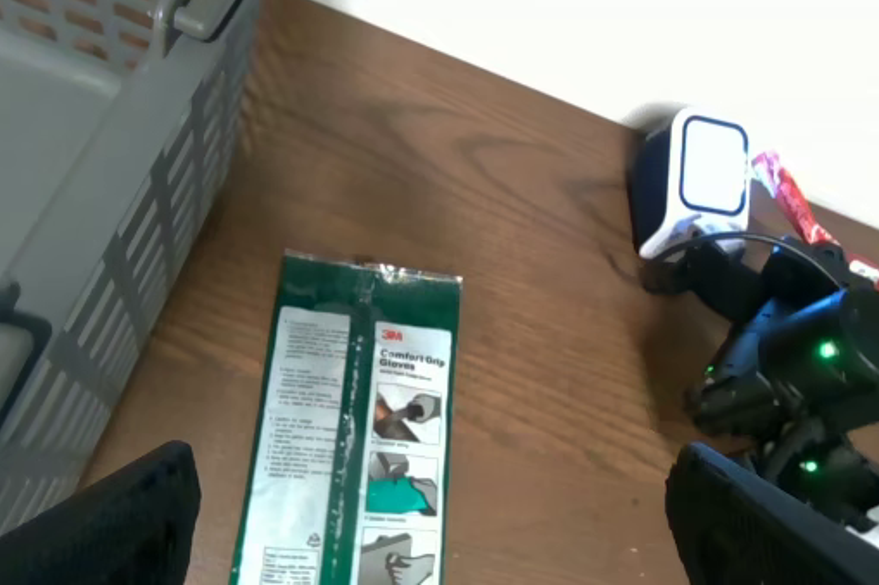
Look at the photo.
[INFO] the package at <342, 518> horizontal side vs hand: left
[INFO] viewer distance to the package at <342, 518>: 37.8 cm
[INFO] gripper-frame up/down to the package at <342, 518>: down 24.2 cm
